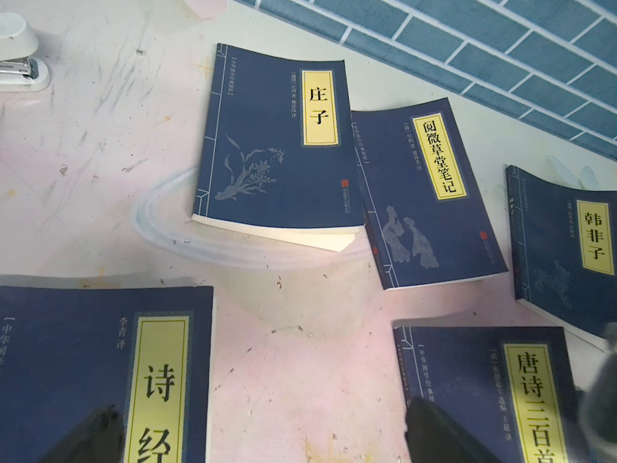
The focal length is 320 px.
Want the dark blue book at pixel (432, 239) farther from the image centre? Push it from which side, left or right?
Left
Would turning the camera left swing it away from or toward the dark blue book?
Away from
